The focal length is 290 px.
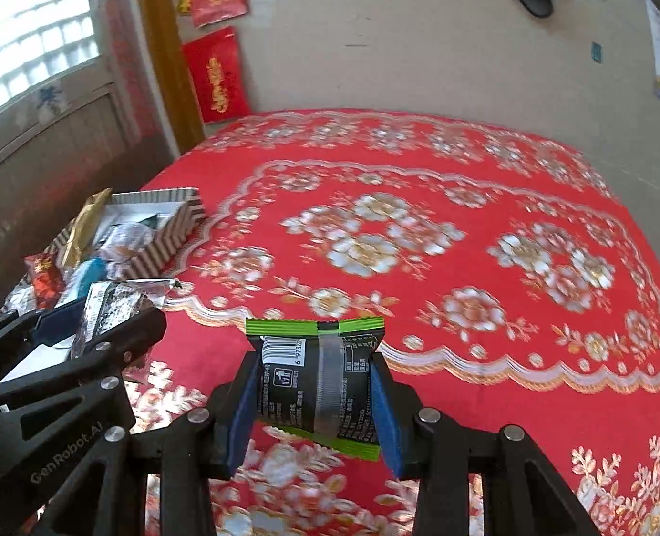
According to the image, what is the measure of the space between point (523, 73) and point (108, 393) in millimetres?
752

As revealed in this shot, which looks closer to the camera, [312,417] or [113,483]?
[113,483]

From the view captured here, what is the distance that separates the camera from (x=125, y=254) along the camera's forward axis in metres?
0.229

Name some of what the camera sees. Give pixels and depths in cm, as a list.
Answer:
- striped box [159, 237]: 24.9 cm

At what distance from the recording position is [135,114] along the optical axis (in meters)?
0.540

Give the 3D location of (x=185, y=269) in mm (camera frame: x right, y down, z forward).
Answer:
(-139, 0, 259)

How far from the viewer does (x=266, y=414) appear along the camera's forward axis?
0.100 metres

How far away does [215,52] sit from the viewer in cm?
55.3

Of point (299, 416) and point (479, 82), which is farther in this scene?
point (479, 82)

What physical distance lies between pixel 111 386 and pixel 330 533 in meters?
0.130

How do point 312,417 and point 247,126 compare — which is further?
point 247,126

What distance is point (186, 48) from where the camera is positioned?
553 mm

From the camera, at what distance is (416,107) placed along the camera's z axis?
1.846ft

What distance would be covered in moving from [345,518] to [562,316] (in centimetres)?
22.2

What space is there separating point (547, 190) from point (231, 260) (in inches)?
16.55

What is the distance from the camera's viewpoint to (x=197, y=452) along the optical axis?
56mm

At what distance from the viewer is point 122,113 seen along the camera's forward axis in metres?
0.501

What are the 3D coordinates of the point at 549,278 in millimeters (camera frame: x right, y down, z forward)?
(204, 7, 217)
